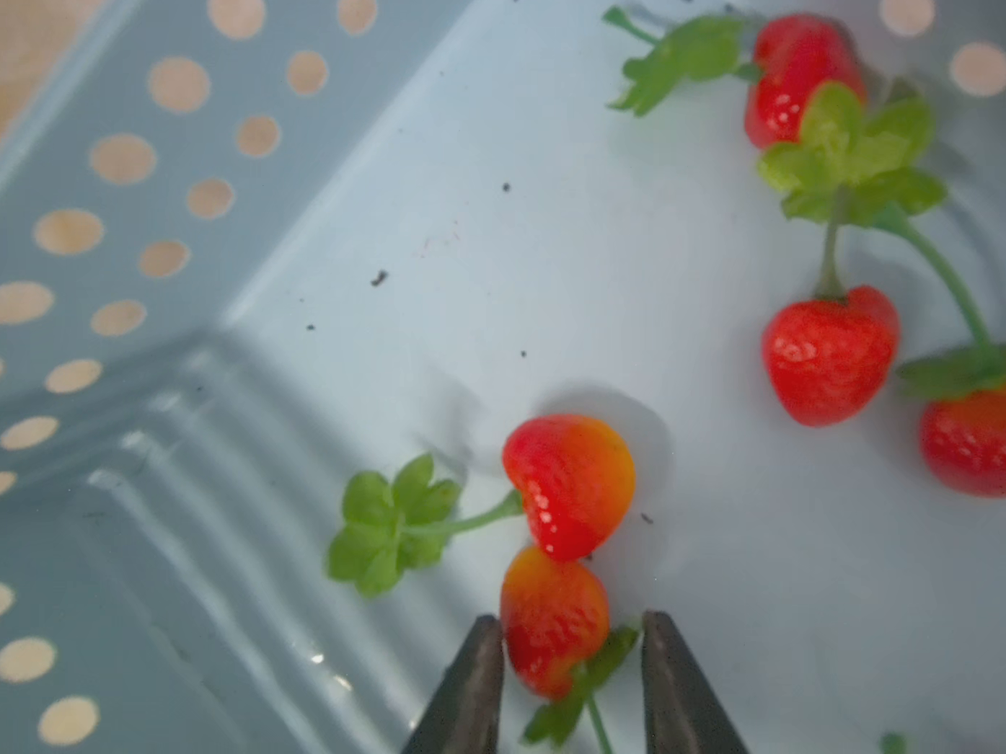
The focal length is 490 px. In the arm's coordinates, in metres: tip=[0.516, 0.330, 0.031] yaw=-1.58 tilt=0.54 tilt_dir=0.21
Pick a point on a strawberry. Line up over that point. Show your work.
Strawberry: pixel (567, 460)
Spot straight below the gripper: (579, 613)
Gap right in the picture ≈ -0.001 m
Gap up in the picture ≈ 0.029 m
Picture right, in the arm's axes = (cos(yaw), sin(yaw)) = (cos(-1.58), sin(-1.58)) = (-0.009, -1.000)
Picture up, in the arm's axes = (-sin(yaw), cos(yaw)) = (1.000, -0.009)
Move = gap right × picture right + gap up × picture up = -0.001 × (-0.009, -1.000) + 0.029 × (1.000, -0.009) = (0.029, 0.001) m
Target = tip + move = (0.516, 0.330) + (0.029, 0.001) = (0.545, 0.331) m
Length of the move = √(0.029² + 0.001²) = 0.029 m
Lined up to begin with (within 0.02 m)? 0.029 ≥ 0.02, so no
